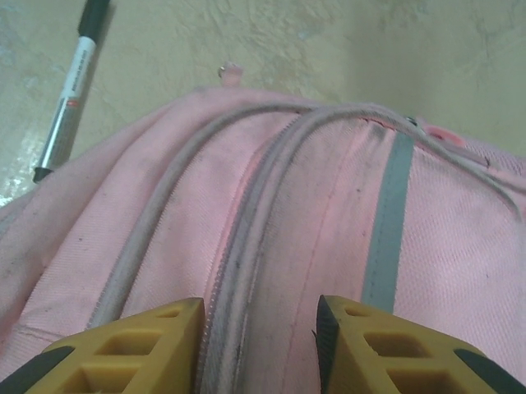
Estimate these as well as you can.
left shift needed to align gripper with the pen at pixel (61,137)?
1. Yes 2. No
1
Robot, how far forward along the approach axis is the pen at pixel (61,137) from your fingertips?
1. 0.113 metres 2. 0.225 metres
1
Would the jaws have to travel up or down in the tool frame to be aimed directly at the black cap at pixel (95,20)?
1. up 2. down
1
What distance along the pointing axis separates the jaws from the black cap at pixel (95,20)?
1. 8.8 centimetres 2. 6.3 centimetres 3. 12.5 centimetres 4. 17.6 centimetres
4
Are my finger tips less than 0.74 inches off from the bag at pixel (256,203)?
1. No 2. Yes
1
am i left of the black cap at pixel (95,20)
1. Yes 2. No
2
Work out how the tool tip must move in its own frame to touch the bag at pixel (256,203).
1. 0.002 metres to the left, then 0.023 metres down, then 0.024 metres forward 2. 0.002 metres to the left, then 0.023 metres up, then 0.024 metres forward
2
